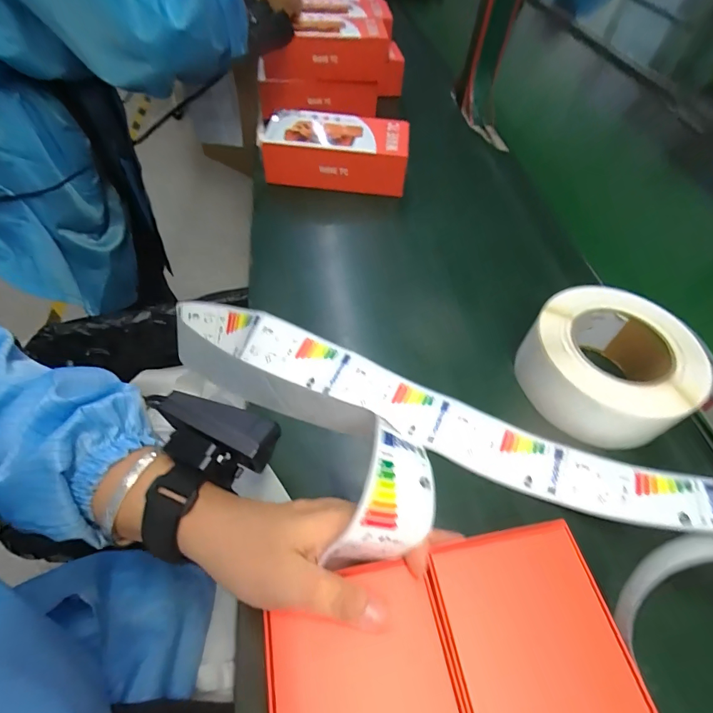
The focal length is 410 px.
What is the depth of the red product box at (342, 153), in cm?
54.8
